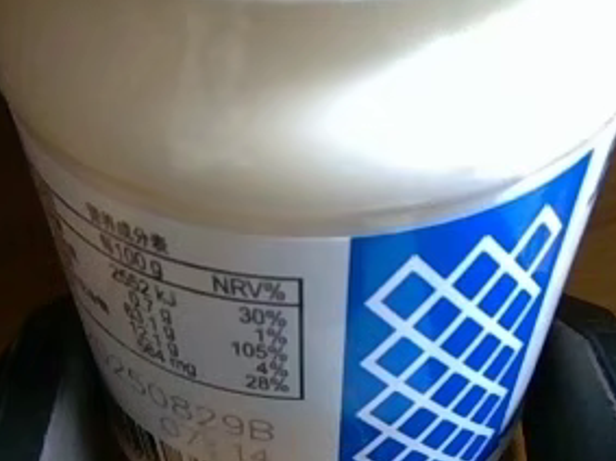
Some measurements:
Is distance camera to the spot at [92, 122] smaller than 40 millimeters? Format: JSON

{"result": false}

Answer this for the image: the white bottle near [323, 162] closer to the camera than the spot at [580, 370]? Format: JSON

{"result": true}

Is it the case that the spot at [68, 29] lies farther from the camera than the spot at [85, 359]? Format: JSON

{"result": false}

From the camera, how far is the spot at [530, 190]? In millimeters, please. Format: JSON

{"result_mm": 65}

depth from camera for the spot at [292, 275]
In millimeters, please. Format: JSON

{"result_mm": 65}

